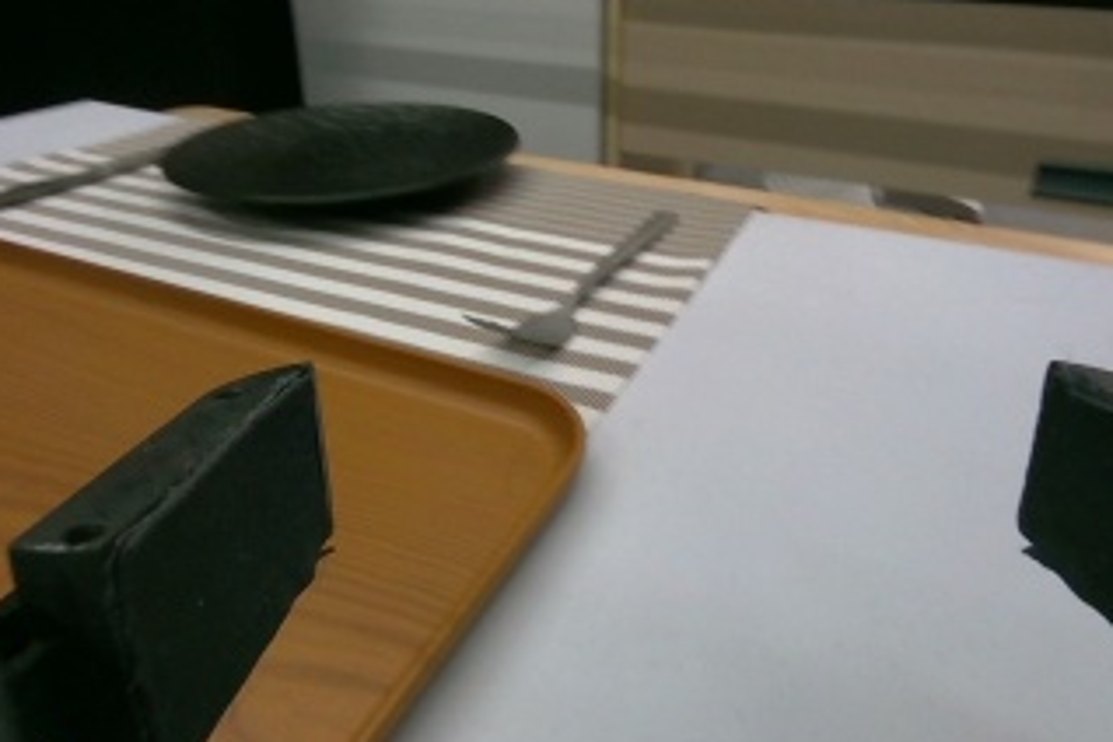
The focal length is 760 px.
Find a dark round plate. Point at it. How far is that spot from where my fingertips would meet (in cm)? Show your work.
Where the fingertips would meet: pixel (667, 383), depth ≈ 11.2 cm
Dark round plate: pixel (355, 152), depth ≈ 49.4 cm
Ahead = object depth − fingertip depth = 49.4 − 11.2 = 38.2 cm
Right of the fingertips ≈ -17.3 cm
Down from the fingertips ≈ -12.8 cm
Distance = √(ahead² + right² + down²) = √(38.2² + (-17.3)² + (-12.8)²) = 43.8 cm
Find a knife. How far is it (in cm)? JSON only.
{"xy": [127, 162], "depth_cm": 49.0}
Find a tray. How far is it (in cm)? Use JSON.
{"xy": [40, 355], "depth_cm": 28.1}
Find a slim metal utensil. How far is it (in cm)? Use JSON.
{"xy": [551, 327], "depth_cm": 31.2}
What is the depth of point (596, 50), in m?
1.484
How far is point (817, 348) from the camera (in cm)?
30.5
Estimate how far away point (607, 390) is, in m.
0.275
